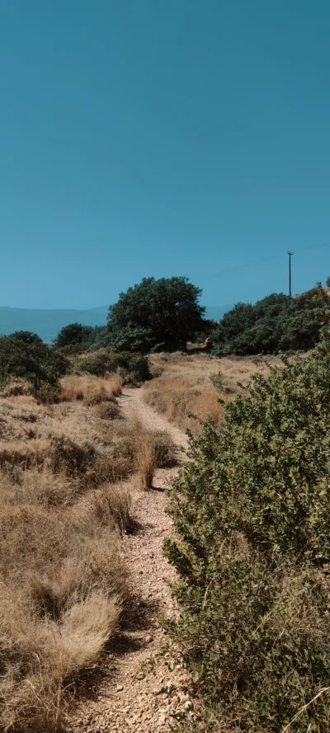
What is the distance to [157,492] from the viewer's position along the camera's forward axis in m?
6.01

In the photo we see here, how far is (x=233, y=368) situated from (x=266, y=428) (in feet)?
62.6

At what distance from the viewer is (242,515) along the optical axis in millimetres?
2938

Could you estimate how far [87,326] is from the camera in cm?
5497

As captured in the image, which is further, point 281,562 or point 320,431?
point 320,431

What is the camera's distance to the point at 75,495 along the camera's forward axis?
5.59m

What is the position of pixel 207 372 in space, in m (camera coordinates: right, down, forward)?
(2.12, 0.29, 18.83)

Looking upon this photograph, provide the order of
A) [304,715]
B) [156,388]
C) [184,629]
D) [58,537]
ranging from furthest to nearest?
[156,388] > [58,537] > [184,629] > [304,715]

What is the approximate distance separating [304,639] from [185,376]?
49.8 ft

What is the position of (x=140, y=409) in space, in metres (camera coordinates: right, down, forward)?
(-0.80, 1.42, 12.45)

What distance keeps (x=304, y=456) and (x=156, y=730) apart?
190cm

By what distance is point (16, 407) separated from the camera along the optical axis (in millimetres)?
8055

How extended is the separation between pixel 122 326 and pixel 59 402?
23859mm

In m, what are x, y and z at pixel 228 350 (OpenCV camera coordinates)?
(5.71, -1.49, 34.09)

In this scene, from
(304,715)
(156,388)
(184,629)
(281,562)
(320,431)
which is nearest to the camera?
(304,715)

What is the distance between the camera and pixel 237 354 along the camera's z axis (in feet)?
112

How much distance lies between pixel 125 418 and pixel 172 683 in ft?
26.9

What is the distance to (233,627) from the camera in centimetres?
212

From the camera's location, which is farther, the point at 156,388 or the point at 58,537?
the point at 156,388

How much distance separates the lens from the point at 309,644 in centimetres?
198

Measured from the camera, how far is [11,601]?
2.78m

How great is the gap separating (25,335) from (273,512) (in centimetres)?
2607

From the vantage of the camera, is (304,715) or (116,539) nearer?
(304,715)
